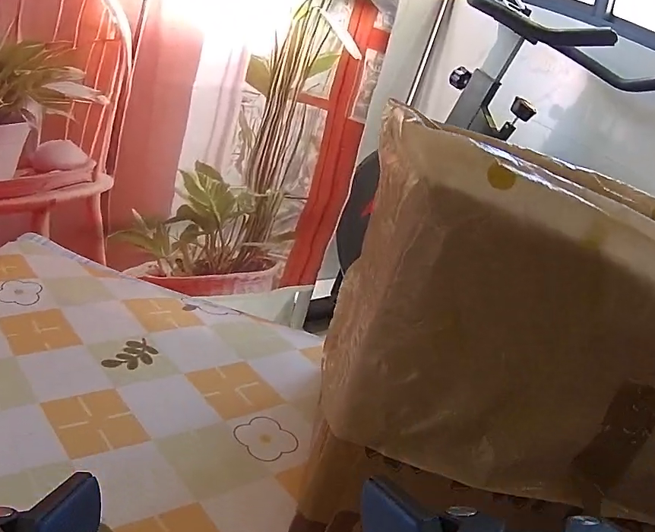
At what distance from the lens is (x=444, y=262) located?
0.207 metres

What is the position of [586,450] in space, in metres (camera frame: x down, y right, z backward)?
(0.075, 0.117, -0.223)

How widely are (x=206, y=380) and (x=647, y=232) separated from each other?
31.6cm

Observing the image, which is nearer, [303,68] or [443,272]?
[443,272]

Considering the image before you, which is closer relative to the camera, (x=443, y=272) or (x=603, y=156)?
(x=443, y=272)

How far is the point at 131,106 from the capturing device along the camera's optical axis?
31.31 inches

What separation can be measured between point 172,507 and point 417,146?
0.232 meters

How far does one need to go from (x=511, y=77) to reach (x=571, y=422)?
1414mm

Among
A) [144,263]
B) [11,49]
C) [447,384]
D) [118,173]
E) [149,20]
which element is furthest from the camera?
[144,263]

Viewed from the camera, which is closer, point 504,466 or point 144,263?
point 504,466

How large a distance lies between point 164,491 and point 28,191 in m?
0.603

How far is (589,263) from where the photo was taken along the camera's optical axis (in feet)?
0.641

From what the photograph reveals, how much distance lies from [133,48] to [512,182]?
27.98 inches

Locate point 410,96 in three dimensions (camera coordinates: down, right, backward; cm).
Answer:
(-49.2, 25.0, -158.8)

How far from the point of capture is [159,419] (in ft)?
1.155

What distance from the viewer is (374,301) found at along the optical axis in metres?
0.228

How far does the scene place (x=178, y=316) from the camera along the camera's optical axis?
0.469 meters

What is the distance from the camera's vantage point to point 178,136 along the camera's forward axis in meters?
0.880

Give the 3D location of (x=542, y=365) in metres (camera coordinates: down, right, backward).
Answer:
(0.037, 0.087, -0.214)

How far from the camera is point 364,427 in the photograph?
0.239 m

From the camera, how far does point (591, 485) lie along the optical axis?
22.8 cm

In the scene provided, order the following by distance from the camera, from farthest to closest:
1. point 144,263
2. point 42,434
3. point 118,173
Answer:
point 144,263 > point 118,173 > point 42,434
